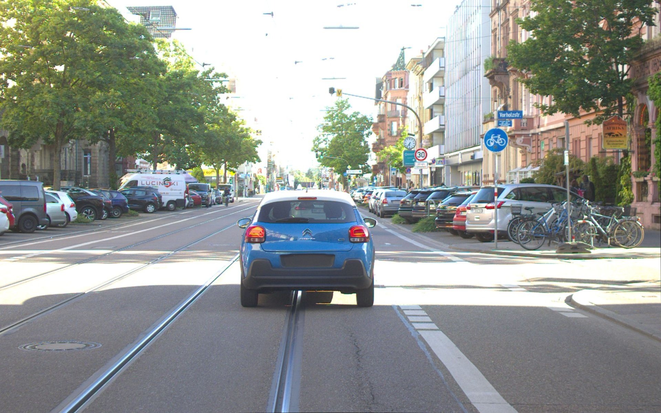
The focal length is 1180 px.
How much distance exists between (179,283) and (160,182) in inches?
2303

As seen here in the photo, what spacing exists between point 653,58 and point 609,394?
3027 cm

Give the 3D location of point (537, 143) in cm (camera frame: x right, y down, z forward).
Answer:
(1174, -327, 6622)

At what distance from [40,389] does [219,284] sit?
992cm

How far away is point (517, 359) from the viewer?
10.6 metres

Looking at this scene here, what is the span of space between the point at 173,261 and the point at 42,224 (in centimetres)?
1787

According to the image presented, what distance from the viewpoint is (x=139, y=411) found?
26.5 ft

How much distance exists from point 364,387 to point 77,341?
12.4ft

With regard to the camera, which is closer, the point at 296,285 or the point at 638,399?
the point at 638,399

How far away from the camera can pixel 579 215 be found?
92.3ft

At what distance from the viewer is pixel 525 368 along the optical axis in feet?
33.0

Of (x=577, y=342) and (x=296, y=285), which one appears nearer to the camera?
(x=577, y=342)

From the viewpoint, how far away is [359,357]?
34.9 feet

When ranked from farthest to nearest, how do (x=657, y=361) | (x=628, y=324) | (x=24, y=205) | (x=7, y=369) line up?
(x=24, y=205) > (x=628, y=324) > (x=657, y=361) > (x=7, y=369)

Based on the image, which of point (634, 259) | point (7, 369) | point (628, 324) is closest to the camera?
point (7, 369)

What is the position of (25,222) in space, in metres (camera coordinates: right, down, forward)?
(-9.73, 0.64, 37.89)

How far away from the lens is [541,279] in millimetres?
19628

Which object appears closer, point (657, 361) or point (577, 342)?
point (657, 361)

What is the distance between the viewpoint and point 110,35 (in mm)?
48064

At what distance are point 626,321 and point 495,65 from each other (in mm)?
65141

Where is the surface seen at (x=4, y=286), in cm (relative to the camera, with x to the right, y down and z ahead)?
(-493, 128, 1800)

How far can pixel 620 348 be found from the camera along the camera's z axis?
11477 mm

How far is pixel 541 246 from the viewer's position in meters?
27.9
